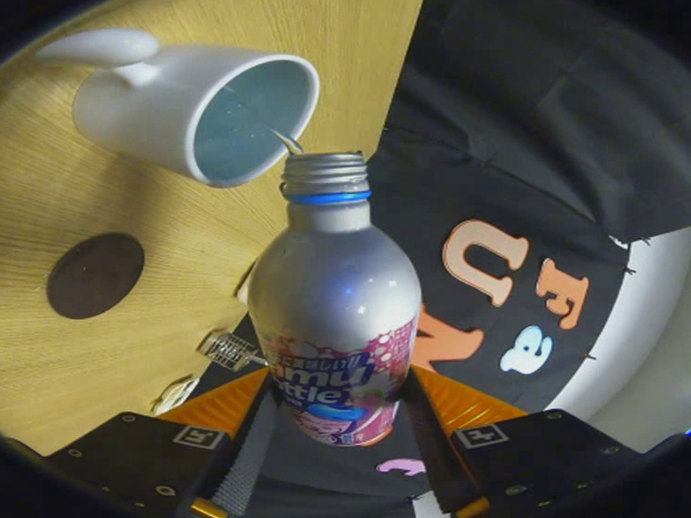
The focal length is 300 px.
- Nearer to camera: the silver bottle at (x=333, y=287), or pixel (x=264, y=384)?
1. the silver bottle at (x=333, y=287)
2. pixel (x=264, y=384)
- 1. the silver bottle at (x=333, y=287)
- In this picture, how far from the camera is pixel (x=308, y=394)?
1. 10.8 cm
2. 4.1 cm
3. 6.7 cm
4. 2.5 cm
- 1. 10.8 cm
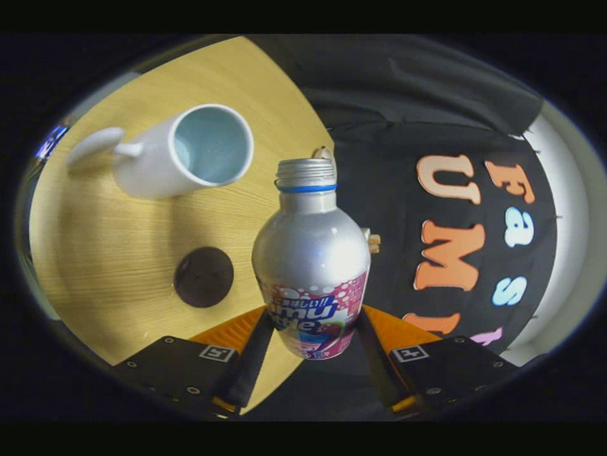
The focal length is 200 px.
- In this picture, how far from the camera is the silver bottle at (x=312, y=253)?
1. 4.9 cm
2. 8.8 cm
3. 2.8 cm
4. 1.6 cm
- 2. 8.8 cm
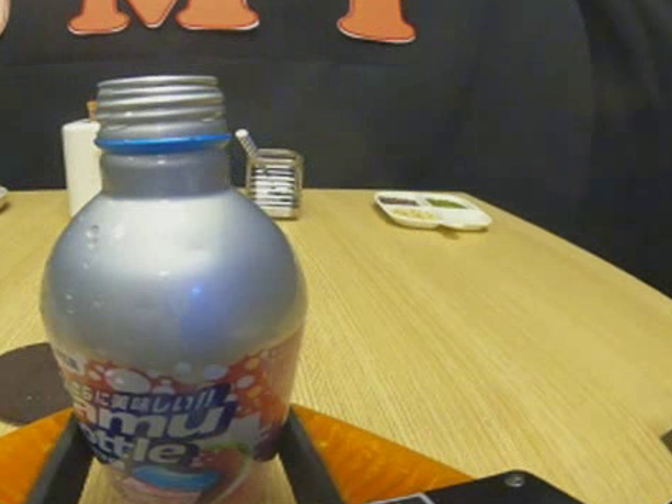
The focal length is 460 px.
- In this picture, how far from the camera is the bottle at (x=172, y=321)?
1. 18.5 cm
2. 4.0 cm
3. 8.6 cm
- 3. 8.6 cm
